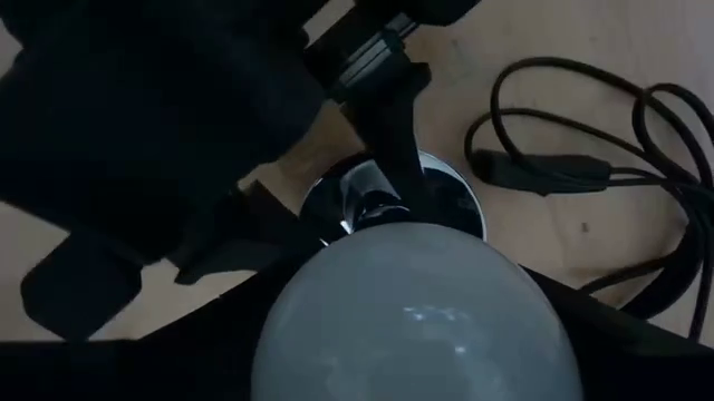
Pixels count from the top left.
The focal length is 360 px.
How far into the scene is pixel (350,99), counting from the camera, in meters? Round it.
0.12 m
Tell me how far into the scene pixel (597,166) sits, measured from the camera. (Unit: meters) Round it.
0.17 m
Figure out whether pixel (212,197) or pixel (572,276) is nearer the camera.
Pixel (212,197)
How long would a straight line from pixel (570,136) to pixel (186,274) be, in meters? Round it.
0.19 m
